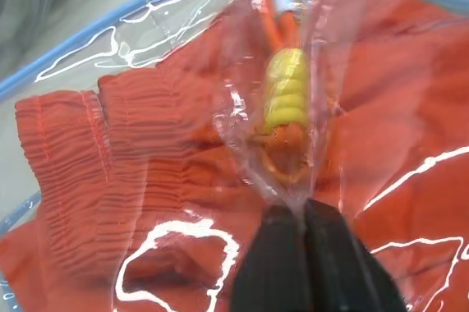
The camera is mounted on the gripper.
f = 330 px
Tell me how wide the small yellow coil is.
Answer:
1.4cm
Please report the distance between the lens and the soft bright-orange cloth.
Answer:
12.1cm
